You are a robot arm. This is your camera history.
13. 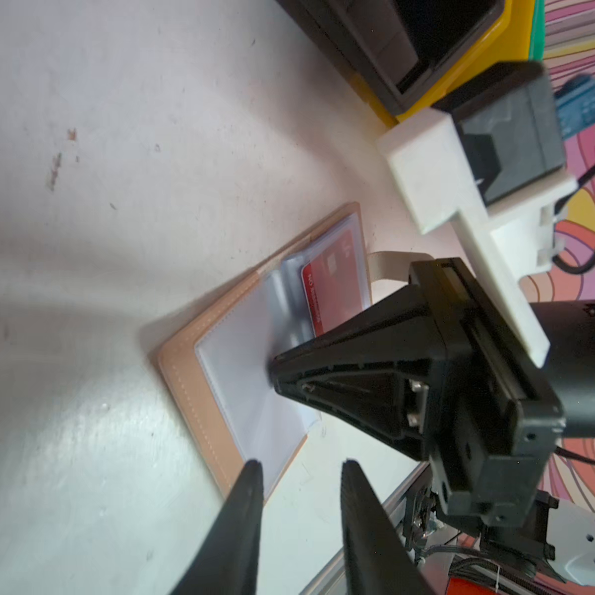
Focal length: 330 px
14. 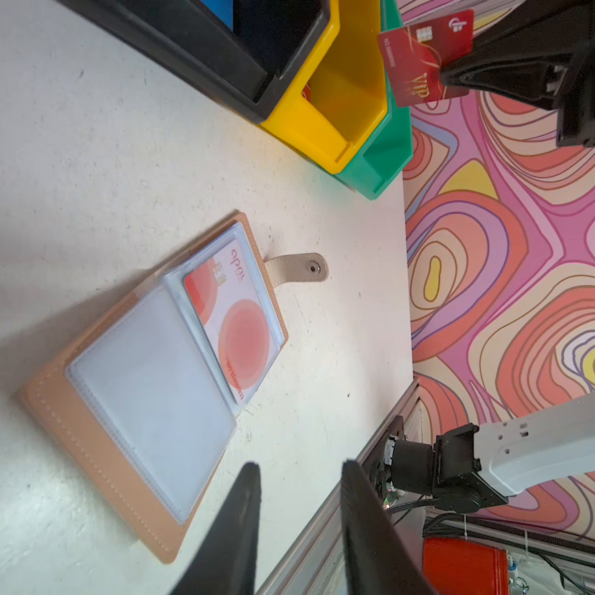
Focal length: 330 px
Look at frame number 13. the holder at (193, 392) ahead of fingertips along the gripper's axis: 4 centimeters
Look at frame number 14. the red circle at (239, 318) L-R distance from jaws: Left: 4 centimeters
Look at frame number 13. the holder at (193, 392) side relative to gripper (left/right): Left
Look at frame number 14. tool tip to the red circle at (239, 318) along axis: 12 centimeters
